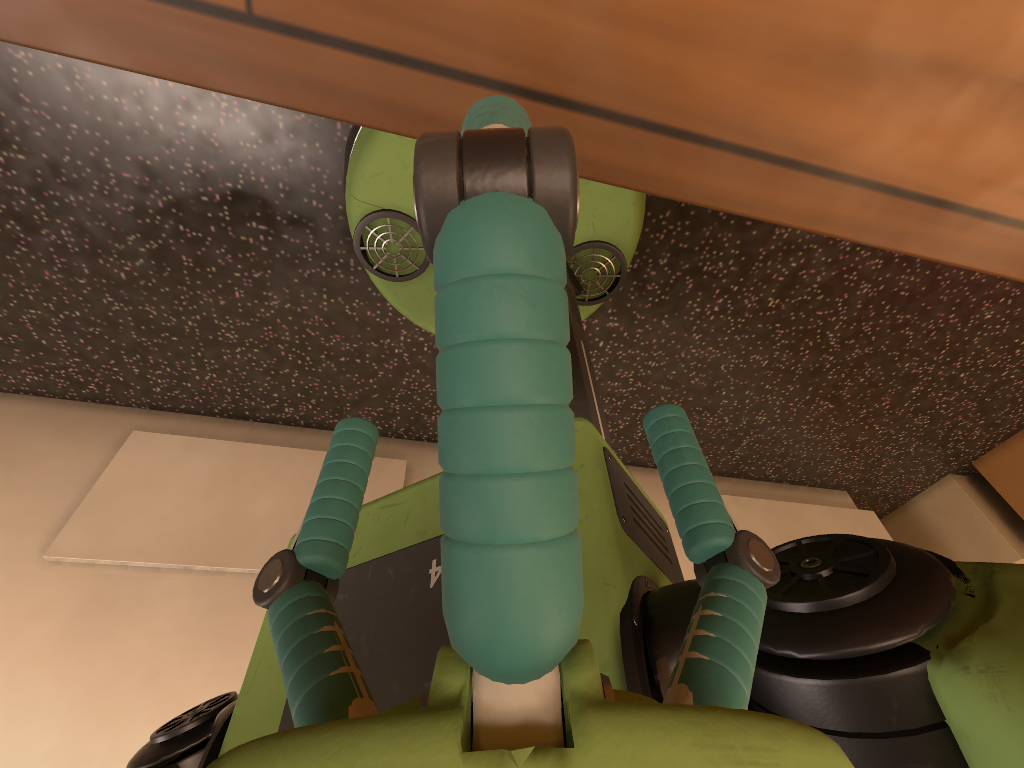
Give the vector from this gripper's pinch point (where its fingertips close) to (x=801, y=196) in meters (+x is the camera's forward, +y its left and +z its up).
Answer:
(0.027, -0.101, 0.056)

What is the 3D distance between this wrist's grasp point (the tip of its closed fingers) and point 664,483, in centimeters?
5.9

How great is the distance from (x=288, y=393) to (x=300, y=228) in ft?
1.82

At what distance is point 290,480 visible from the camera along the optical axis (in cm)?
133.8

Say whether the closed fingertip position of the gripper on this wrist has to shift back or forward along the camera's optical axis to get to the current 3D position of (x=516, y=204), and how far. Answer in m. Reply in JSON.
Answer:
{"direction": "back", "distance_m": 0.089}

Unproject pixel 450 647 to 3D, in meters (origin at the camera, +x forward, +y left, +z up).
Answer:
(0.048, 0.006, -0.027)

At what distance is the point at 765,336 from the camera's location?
1307 millimetres

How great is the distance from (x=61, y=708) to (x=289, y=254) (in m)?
1.02

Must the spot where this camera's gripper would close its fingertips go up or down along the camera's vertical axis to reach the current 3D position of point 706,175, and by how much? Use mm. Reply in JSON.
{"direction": "up", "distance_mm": 61}

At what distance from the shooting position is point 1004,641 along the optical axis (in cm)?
13.3

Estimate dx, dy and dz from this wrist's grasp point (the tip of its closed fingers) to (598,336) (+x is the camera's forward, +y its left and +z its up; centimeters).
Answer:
(115.3, -24.1, 12.3)

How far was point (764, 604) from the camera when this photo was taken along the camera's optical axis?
0.350 feet

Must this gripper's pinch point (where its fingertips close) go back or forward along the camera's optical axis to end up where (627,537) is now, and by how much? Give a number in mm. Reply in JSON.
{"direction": "forward", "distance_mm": 120}

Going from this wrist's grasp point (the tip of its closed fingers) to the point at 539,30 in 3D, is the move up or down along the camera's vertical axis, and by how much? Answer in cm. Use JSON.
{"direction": "up", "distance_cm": 8.7}

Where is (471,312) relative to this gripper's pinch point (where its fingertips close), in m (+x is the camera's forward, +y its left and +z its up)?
(-0.091, 0.002, -0.002)

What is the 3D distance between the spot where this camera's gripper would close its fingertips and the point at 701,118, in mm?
94

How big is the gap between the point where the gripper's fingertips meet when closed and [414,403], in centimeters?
134.9

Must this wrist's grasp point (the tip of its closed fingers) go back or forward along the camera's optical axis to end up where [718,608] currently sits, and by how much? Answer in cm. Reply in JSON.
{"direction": "back", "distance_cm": 3.2}

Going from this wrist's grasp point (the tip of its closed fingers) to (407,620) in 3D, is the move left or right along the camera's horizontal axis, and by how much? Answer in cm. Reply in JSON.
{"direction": "left", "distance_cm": 5.7}

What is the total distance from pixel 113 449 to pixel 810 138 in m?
1.70
